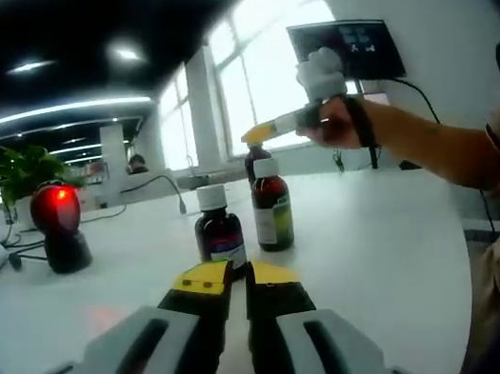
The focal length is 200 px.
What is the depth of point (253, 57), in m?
1.736
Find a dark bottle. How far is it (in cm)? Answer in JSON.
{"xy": [269, 190], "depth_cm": 22.9}
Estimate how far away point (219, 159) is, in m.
2.432
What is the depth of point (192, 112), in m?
2.753
